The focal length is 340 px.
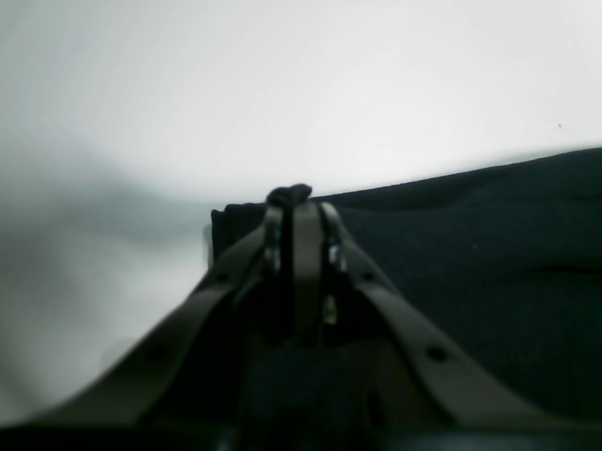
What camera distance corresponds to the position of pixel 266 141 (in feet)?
0.77

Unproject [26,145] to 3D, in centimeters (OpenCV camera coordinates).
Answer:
(-19.7, -5.8, 24.0)

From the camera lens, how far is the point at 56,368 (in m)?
0.23

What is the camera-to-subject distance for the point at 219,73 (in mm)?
240

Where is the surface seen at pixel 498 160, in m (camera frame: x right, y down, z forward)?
(0.131, -0.043, 0.227)

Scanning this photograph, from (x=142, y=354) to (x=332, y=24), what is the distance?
0.811 feet

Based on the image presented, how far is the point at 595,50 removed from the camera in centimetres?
23.3

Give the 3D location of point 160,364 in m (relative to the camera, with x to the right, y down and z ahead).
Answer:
(-0.025, 0.025, 0.060)

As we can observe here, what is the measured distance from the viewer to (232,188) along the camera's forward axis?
0.23 m

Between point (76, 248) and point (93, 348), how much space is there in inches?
2.75

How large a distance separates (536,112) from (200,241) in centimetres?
24.3

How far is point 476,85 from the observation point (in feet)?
0.76

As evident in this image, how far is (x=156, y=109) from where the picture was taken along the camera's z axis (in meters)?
0.24

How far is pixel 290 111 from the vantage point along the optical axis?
0.773ft

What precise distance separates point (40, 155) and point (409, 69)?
26.6cm

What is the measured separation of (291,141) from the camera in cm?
23.4

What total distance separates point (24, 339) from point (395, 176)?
0.28m

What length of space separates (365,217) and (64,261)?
208 mm
